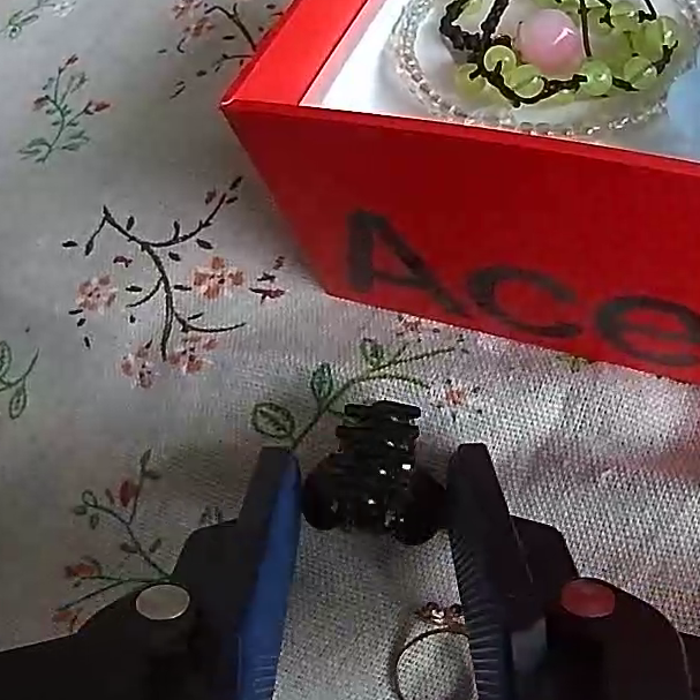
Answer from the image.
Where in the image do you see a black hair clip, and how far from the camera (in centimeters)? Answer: x=375, y=489, 11.2 cm
